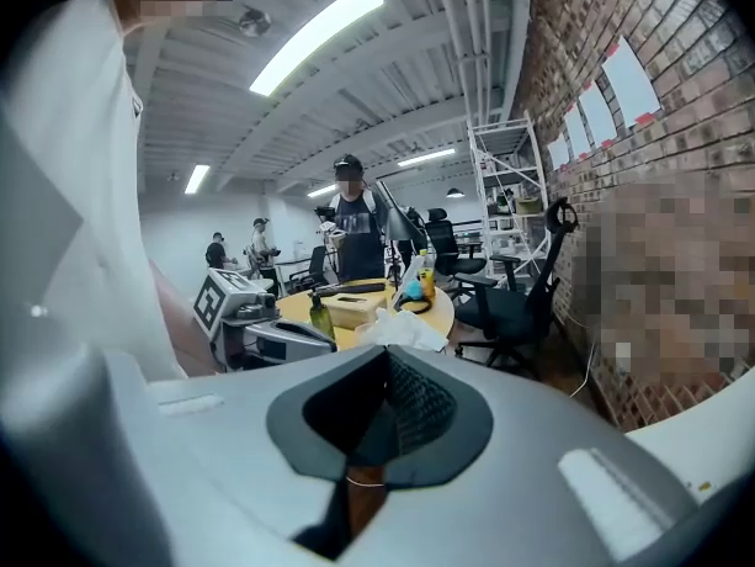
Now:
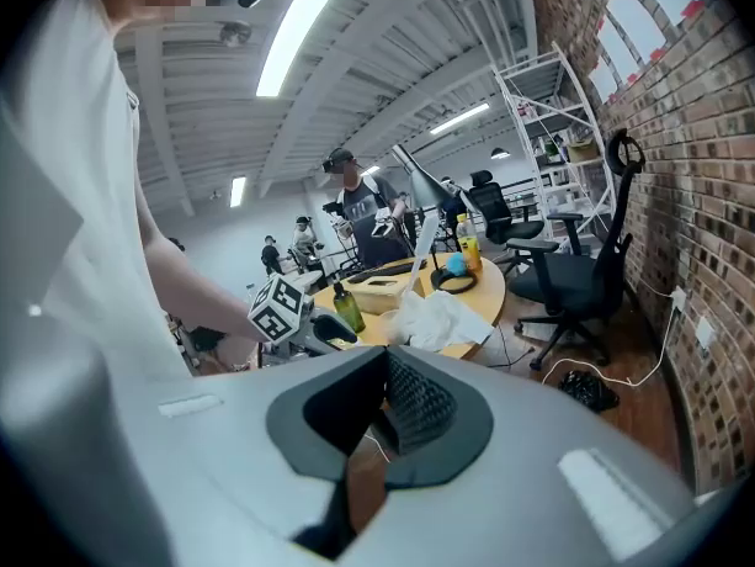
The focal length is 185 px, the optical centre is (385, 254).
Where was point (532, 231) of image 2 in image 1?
[475, 267]
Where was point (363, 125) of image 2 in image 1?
[337, 142]
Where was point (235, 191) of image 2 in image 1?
[195, 178]
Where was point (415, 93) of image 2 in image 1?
[393, 125]
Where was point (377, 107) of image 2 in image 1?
[354, 129]
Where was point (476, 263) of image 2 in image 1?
[430, 290]
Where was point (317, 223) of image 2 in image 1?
[270, 228]
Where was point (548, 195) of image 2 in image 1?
[493, 238]
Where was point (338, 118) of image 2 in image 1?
[315, 131]
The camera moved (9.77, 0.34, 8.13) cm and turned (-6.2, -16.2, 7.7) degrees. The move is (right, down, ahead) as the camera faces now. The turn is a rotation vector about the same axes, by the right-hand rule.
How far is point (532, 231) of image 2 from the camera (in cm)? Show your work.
Match in image 1: (475, 267)
Lens distortion: too large to triangulate
Depth ~ 162.9 cm
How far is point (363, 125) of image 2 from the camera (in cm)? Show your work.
Match in image 1: (337, 142)
Lens distortion: too large to triangulate
Depth ~ 326.9 cm
